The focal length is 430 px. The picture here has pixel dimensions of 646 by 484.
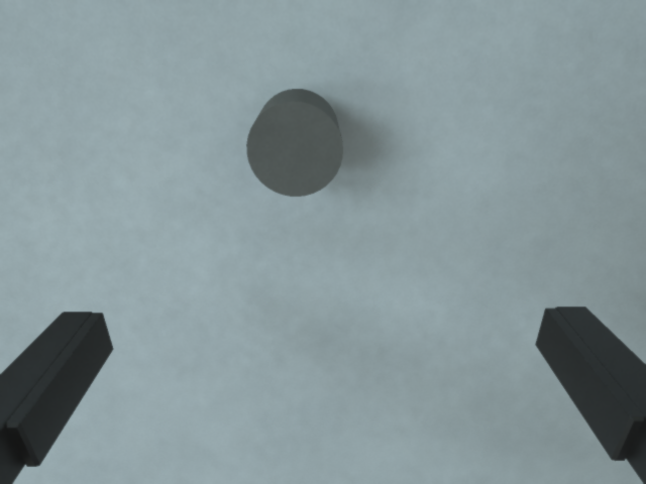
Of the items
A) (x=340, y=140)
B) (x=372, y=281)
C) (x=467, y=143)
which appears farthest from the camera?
(x=372, y=281)

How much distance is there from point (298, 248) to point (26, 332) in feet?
0.350

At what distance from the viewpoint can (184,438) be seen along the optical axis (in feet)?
0.614

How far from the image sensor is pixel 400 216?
14.1 centimetres

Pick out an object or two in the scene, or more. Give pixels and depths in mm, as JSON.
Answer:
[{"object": "cap", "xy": [295, 143], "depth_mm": 107}]

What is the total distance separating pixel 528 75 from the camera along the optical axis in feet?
0.399

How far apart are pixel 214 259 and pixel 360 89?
0.073 metres

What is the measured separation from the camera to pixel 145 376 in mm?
171

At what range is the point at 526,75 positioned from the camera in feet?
0.399

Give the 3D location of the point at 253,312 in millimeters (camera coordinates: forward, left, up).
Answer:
(157, 25, -26)

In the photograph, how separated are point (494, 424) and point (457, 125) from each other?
5.19 inches

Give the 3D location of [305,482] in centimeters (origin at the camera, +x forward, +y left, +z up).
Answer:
(20.2, 0.8, -11.3)

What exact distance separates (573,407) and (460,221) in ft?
0.348

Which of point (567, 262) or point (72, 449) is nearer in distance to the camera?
point (567, 262)

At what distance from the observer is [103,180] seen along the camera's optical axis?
134 millimetres

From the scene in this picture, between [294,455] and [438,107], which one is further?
[294,455]

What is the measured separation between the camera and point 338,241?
5.70 inches

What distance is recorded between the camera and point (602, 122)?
128 mm
